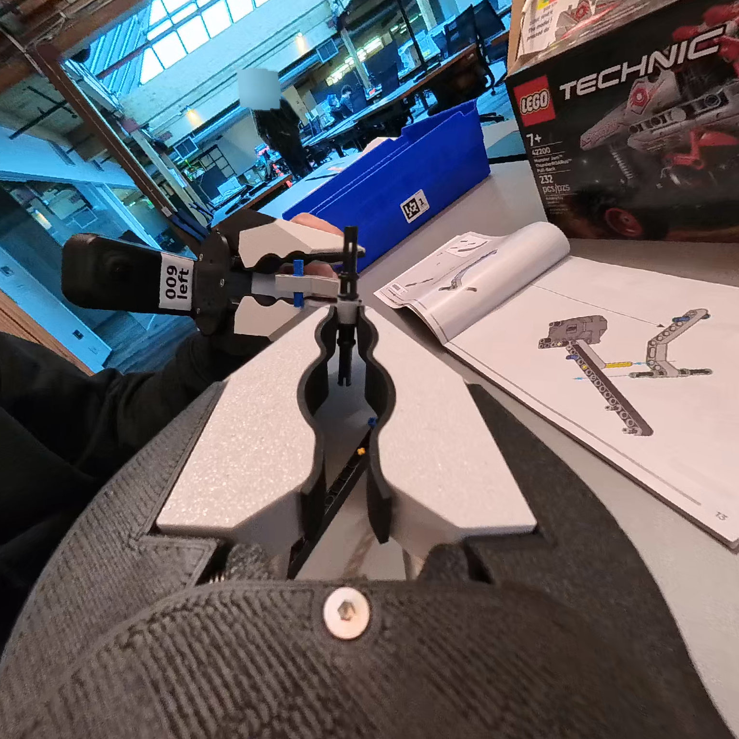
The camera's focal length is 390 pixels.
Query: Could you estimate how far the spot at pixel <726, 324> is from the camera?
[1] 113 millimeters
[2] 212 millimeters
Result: 2
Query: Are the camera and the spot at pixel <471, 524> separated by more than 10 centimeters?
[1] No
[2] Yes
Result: 1
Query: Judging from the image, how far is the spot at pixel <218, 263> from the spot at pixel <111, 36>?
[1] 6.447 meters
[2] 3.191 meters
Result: 1
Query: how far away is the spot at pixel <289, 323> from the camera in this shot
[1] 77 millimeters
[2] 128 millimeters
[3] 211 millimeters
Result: 3
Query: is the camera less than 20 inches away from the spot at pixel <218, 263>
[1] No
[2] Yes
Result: 2
